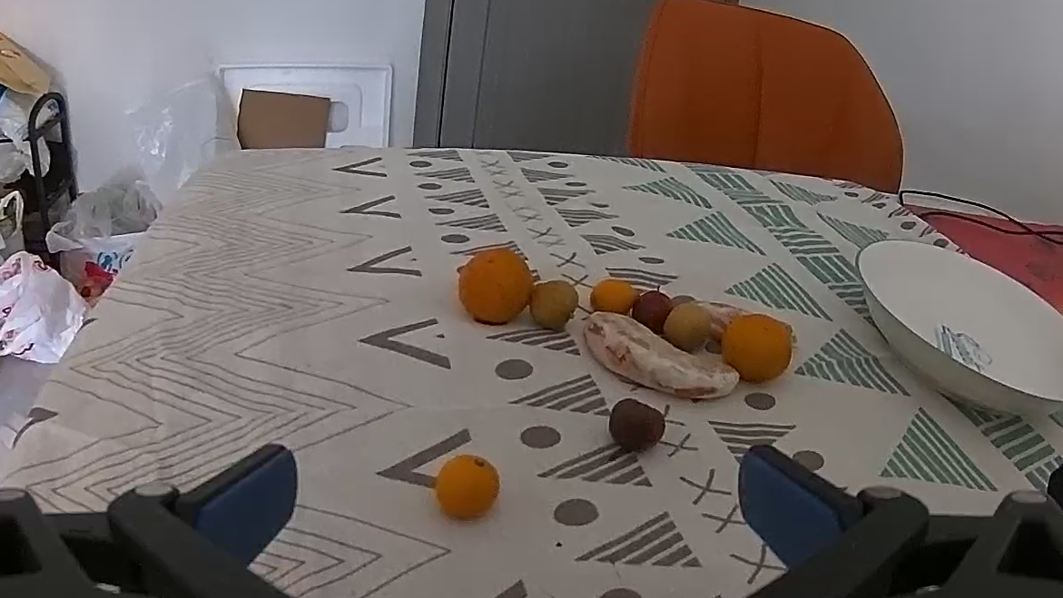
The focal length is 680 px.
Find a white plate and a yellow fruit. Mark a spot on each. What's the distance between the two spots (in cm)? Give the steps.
White plate: at (954, 317), depth ~ 44.1 cm
Yellow fruit: at (465, 485), depth ~ 24.7 cm
Offset across the image ~ 35.5 cm
Depth offset = 44.1 - 24.7 = 19.4 cm
Straight-line distance = sqrt(offset across the image**2 + depth offset**2) = sqrt(35.5**2 + 19.4**2) = 40.5 cm
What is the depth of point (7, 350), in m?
1.178
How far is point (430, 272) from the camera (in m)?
0.405
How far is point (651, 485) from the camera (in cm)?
28.0
